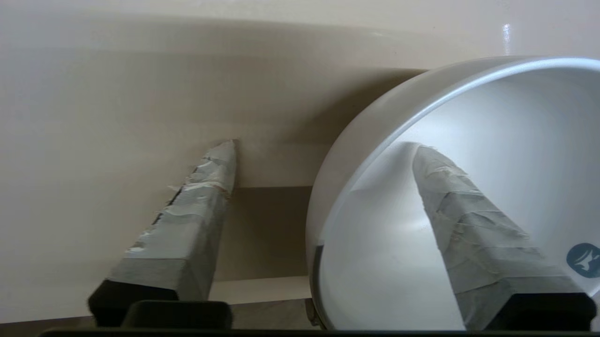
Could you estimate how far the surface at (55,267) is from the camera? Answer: ~14.4cm.
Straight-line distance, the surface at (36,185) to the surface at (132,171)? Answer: ~3.9cm.
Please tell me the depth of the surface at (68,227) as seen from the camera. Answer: ~13.9cm.
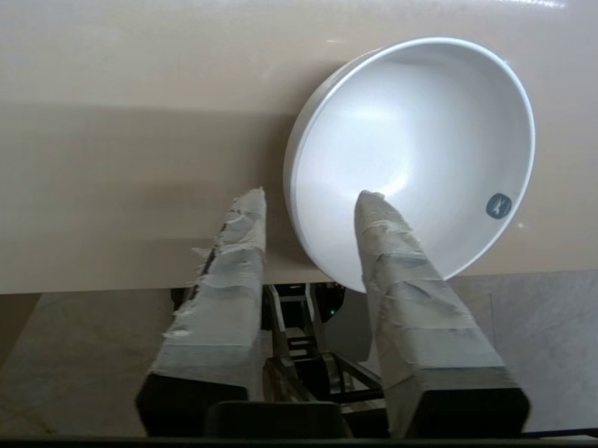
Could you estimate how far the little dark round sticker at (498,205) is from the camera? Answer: ~20.1cm.
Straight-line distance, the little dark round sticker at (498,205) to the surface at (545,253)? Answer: ~15.0cm.
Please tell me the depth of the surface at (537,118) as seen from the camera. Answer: ~27.0cm.
